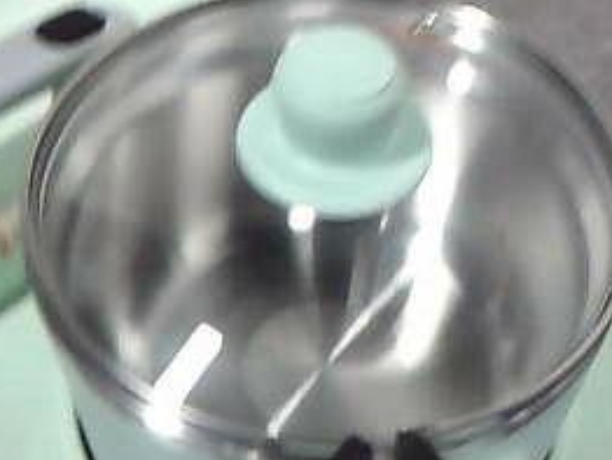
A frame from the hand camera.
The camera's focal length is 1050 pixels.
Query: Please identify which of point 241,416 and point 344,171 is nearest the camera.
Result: point 344,171
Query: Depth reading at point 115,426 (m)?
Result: 0.254 m
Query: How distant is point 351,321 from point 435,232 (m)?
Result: 0.042 m
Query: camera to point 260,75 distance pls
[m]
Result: 0.328 m
